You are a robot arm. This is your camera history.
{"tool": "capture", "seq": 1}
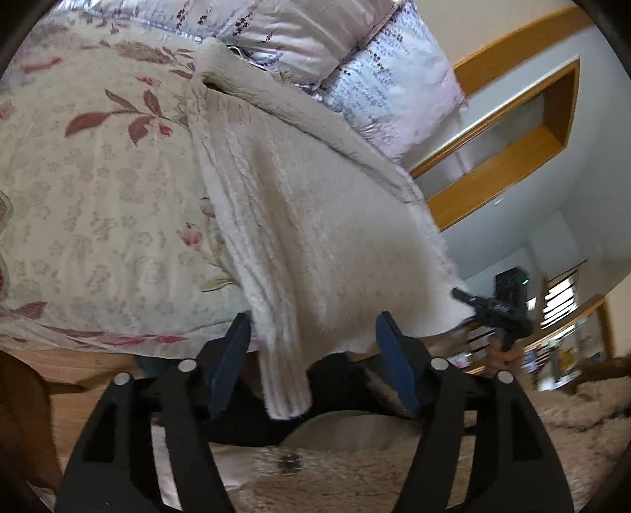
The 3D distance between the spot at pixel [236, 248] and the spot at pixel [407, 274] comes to 9.4 inches.
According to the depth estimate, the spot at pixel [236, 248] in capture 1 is 4.7 inches from the camera.
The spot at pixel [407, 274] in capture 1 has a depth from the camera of 11.5 inches.
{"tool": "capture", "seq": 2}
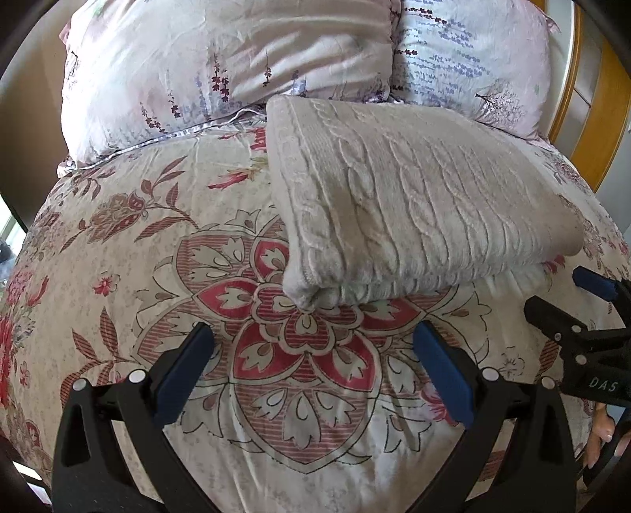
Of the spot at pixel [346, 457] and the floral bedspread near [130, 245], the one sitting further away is the floral bedspread near [130, 245].
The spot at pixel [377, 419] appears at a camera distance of 3.4 inches.
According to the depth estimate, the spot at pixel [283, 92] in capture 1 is 12.8 inches from the camera.
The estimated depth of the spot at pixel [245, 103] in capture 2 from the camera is 9.7 inches.
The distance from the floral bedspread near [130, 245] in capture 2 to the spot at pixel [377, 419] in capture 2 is 7.7 inches.
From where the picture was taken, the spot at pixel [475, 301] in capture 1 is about 13.3 inches away.
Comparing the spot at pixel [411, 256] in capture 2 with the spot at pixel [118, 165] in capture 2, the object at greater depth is the spot at pixel [118, 165] in capture 2.
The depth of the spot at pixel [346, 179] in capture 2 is 4.3 inches.
